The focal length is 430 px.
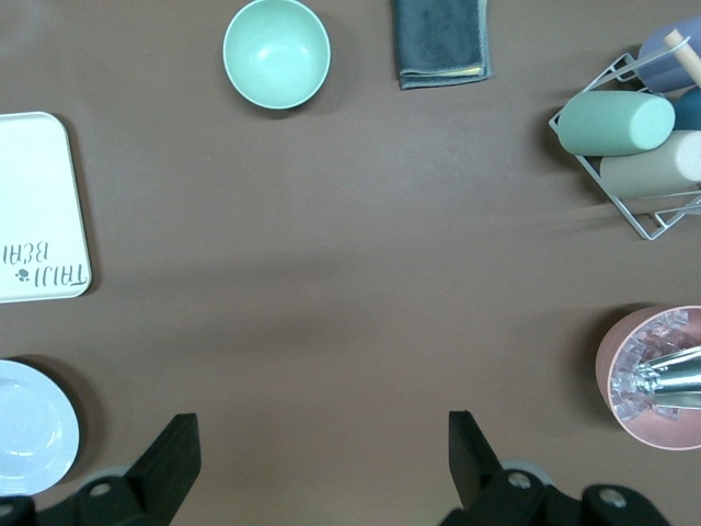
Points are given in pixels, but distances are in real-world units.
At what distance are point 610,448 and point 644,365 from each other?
0.554 feet

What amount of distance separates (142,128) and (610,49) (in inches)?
25.79

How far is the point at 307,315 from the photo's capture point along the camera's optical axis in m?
0.63

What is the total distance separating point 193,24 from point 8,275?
45.8 cm

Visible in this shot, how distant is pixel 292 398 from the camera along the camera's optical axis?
25.66 inches

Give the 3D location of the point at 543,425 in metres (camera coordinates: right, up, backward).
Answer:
(0.295, -0.249, -0.650)

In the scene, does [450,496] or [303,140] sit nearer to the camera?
[303,140]

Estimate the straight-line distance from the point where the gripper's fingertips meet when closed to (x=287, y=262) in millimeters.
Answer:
469

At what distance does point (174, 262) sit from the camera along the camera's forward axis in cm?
62.4

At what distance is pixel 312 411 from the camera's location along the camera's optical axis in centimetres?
65.4

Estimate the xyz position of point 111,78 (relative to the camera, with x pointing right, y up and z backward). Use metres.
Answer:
(-0.338, 0.260, -0.586)

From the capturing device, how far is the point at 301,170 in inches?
23.65

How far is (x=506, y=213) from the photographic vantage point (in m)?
0.60

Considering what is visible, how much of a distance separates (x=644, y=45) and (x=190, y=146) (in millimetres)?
593

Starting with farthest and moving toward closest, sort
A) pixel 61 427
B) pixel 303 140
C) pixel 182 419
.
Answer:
pixel 61 427, pixel 303 140, pixel 182 419

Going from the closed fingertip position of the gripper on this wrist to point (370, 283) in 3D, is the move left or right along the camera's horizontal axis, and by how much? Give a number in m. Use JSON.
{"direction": "right", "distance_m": 0.037}

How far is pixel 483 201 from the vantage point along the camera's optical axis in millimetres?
603

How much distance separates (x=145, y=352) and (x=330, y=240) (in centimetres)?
33.3

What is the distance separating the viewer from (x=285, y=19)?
54.9 cm

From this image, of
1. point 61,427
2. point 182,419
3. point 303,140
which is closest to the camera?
point 182,419

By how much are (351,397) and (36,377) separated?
1.530ft

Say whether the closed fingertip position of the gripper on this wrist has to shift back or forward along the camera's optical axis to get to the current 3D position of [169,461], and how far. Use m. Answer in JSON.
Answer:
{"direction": "back", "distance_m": 0.040}

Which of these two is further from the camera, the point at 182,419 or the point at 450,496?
the point at 450,496

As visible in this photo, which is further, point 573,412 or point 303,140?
point 573,412

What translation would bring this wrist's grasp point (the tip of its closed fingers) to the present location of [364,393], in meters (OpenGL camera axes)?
(0.028, -0.138, -0.485)

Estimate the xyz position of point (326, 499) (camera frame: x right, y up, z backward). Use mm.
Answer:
(-42, -376, -675)

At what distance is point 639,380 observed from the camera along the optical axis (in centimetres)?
57.7
